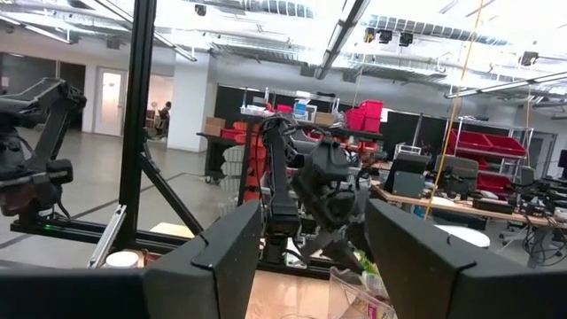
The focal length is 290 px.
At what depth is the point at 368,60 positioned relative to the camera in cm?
443.3

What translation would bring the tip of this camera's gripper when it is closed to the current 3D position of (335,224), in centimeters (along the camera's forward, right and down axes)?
(38.2, 7.5, 9.1)

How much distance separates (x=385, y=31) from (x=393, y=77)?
811 mm

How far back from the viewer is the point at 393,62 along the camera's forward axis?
14.431 ft

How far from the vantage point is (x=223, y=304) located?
0.210 ft

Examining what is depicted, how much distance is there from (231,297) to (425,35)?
4492mm

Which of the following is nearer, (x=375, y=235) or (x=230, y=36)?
(x=375, y=235)

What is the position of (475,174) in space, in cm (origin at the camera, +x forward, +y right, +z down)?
(294.2, 196.7, 14.0)

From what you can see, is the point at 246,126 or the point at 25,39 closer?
the point at 246,126

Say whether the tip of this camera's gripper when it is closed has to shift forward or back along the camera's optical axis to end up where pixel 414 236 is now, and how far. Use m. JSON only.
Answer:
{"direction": "back", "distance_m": 0.036}

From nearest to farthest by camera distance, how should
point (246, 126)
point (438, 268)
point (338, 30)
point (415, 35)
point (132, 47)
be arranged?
point (438, 268), point (132, 47), point (246, 126), point (338, 30), point (415, 35)

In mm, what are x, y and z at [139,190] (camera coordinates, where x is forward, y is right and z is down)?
(677, -346, 72)

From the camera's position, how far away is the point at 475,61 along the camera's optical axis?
13.632 ft

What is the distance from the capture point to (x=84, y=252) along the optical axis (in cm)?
212.8

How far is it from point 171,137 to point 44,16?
2597 millimetres

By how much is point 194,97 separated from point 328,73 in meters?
2.32

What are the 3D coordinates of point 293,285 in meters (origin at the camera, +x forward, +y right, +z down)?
(0.634, 0.019, 0.278)

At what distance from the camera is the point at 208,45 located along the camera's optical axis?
15.371 feet

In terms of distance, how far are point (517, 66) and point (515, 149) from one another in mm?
1246

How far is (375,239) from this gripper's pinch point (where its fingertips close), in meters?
0.03

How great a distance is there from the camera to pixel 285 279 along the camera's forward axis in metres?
0.66

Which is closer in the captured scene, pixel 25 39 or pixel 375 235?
pixel 375 235

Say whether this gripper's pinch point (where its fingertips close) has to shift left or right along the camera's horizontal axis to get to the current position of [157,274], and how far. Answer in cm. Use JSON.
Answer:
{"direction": "left", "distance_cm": 2.8}

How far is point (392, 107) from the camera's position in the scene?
183.92 inches

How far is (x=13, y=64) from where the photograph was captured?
4516 mm

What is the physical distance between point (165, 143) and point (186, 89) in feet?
3.38

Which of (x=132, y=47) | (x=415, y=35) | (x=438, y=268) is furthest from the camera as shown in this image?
(x=415, y=35)
